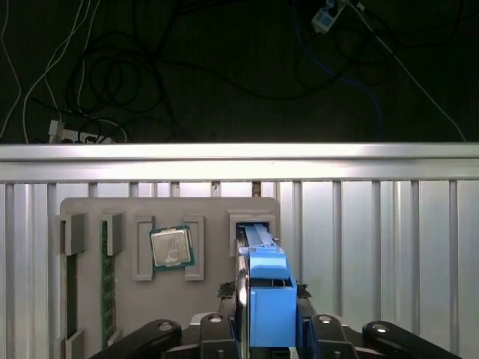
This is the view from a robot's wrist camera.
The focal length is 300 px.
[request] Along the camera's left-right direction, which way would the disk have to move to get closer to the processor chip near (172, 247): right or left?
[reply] left
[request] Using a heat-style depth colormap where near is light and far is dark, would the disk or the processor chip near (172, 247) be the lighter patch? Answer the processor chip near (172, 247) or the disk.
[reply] the disk
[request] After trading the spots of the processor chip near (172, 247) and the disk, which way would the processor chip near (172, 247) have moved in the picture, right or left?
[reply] right
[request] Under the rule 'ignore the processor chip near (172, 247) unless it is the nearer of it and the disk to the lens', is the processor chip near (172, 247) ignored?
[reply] yes
